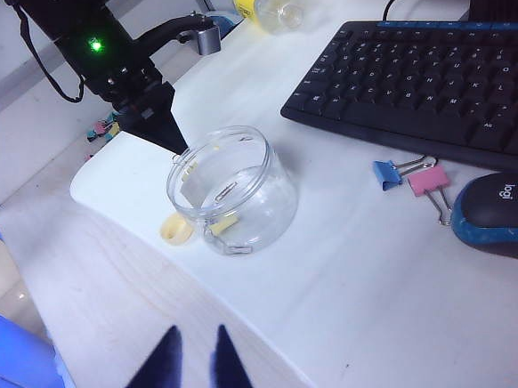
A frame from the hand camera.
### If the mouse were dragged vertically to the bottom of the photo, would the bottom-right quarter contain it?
Yes

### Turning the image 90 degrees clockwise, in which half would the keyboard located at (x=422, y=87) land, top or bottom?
Bottom

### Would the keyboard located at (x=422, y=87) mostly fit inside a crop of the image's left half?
No

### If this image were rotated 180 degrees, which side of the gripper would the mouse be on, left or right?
Left

